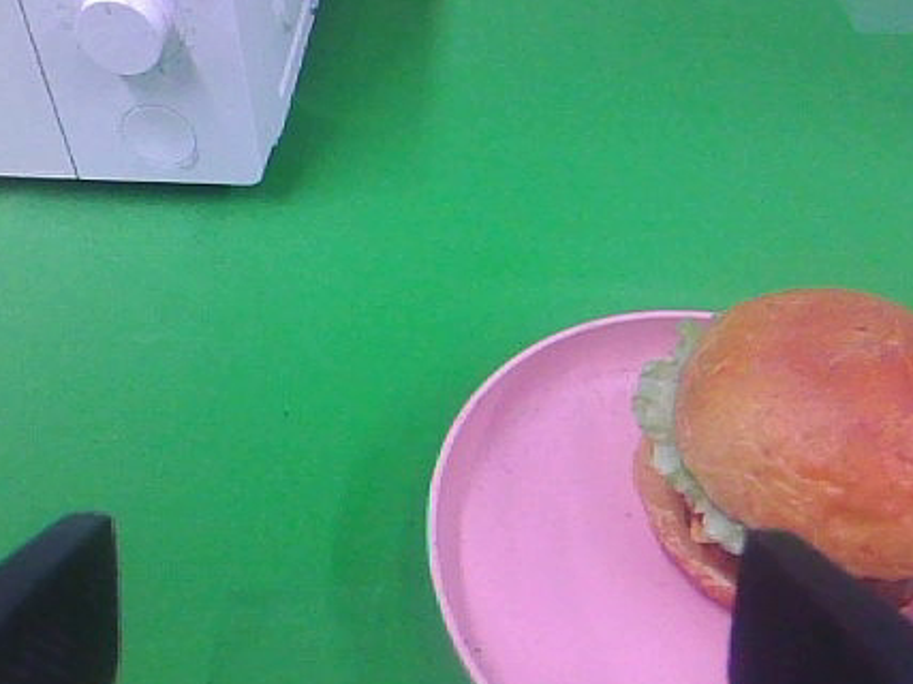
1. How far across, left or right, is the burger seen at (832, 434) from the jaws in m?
right 0.114 m
